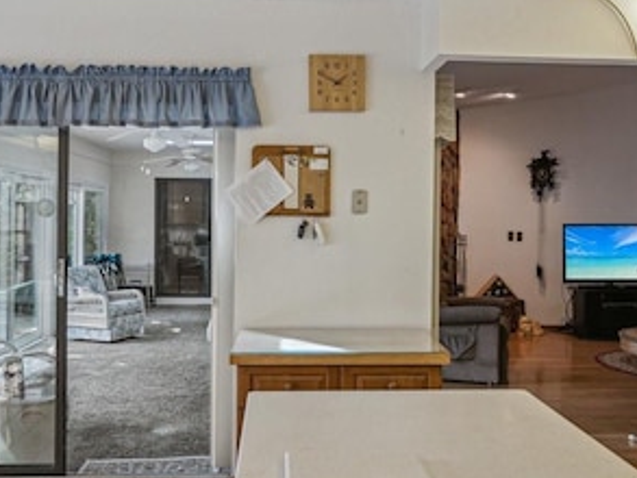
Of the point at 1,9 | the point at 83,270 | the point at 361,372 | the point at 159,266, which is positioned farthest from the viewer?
the point at 159,266

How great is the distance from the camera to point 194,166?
9.20 meters

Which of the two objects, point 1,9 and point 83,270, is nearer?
point 1,9

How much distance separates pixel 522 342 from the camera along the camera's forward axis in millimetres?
7364

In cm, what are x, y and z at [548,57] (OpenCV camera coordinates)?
(102, -81, 314)

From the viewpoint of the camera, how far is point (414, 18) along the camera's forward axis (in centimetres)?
350

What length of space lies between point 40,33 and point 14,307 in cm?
140

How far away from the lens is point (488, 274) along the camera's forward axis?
8319mm

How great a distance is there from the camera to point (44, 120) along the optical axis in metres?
3.34

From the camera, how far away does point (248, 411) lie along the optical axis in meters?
1.71

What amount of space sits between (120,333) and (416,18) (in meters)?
5.17

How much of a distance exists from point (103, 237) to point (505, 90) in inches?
213

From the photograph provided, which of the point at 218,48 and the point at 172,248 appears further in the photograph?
the point at 172,248

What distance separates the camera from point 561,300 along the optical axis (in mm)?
8123

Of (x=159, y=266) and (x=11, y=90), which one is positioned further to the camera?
(x=159, y=266)

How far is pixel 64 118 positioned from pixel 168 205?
6.20 meters

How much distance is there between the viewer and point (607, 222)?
8.00 meters

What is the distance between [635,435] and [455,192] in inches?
154

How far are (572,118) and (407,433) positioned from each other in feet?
24.1

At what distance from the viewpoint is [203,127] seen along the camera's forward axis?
3.42m

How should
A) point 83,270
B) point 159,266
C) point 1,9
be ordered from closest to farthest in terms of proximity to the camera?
point 1,9 < point 83,270 < point 159,266

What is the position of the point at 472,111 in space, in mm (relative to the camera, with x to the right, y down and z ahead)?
(1819, -1505, 8362)

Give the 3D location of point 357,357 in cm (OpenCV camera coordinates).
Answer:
(16, 47, 287)
